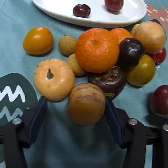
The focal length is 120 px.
grip width for the tan speckled fruit at x=86, y=103 (mm)	33
the tan speckled fruit at x=86, y=103 depth (mm)	93
